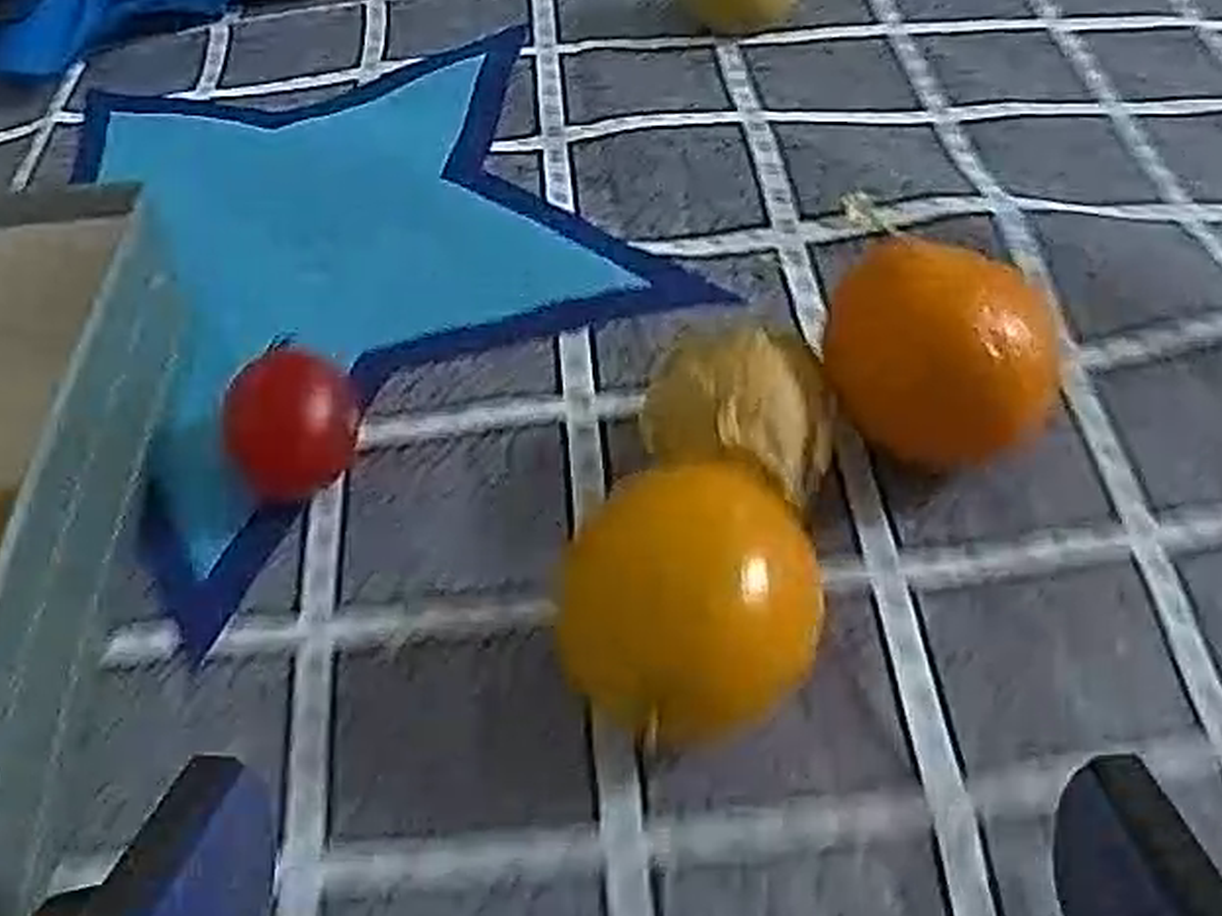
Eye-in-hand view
I'm wondering whether the red tomato at (293, 416) is less wide than 4.7cm.
Answer: Yep.
how far apart the yellow-green fruit at (740, 389) and the red tomato at (293, 416)
Answer in a sentence.
Answer: The segment joining the yellow-green fruit at (740, 389) and the red tomato at (293, 416) has a length of 6.9cm.
